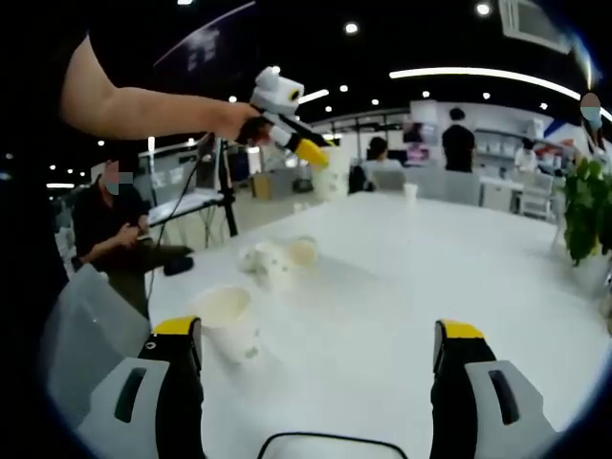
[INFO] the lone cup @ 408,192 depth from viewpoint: 90.2 centimetres
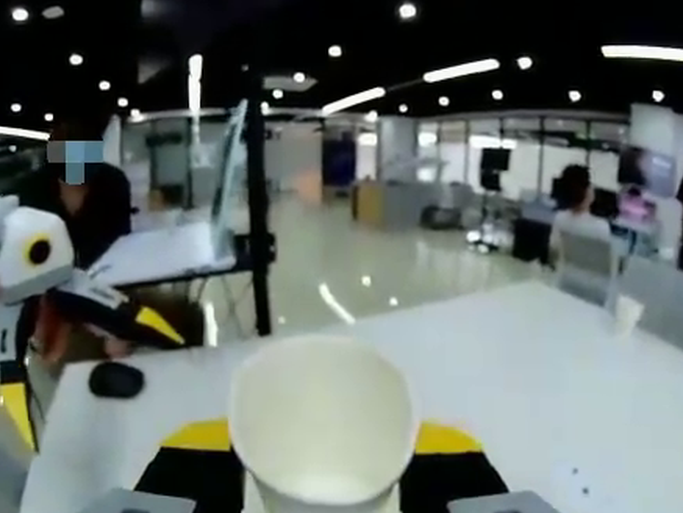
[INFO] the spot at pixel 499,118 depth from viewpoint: 538.5 centimetres
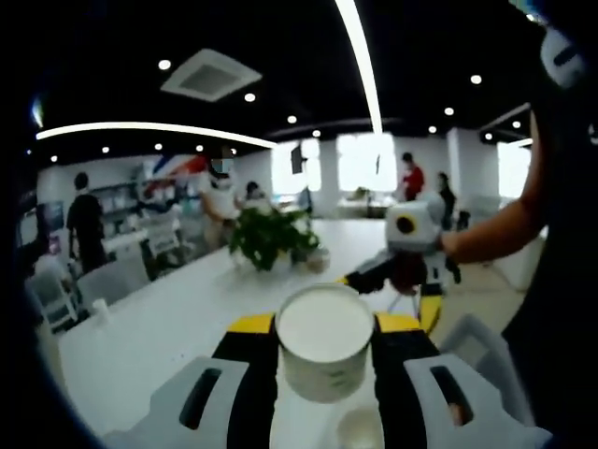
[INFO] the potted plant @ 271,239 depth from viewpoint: 75.9 centimetres
